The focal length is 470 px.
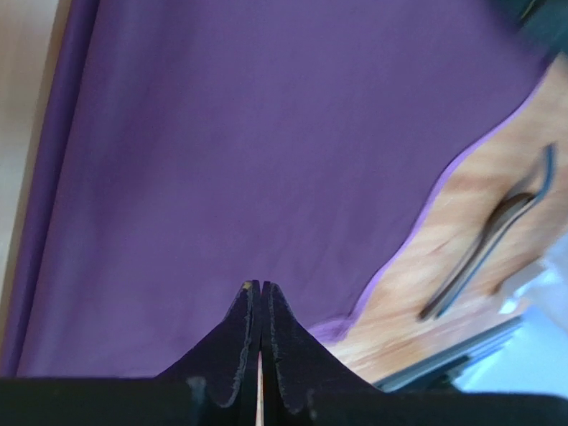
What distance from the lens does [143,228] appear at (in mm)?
182

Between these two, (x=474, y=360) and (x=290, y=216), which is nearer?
(x=290, y=216)

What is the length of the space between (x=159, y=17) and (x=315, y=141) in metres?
0.096

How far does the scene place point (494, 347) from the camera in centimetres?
86.1

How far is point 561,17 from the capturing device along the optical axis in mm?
168

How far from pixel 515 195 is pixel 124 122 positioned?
363 millimetres

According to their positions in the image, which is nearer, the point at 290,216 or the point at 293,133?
the point at 293,133

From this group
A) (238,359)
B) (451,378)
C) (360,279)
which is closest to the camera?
(238,359)

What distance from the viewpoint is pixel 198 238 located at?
206mm

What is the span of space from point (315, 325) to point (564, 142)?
27.8cm

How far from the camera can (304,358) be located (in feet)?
0.282

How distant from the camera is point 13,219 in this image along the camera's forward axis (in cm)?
14.7

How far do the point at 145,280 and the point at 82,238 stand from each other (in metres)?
0.042

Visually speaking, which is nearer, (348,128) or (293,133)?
(293,133)

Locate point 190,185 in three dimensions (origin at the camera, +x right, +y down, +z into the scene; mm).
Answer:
(-37, -11, 185)

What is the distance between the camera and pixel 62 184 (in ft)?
0.492

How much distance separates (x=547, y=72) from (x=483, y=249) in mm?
179

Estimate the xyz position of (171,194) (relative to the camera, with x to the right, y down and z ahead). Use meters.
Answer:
(-0.044, -0.007, 0.181)

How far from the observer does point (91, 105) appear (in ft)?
0.462

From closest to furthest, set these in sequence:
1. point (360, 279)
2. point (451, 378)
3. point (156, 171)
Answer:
1. point (156, 171)
2. point (360, 279)
3. point (451, 378)

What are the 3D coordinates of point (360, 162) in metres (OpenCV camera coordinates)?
(0.040, -0.026, 0.246)

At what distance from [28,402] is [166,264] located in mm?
176

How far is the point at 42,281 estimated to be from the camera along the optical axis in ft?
0.549
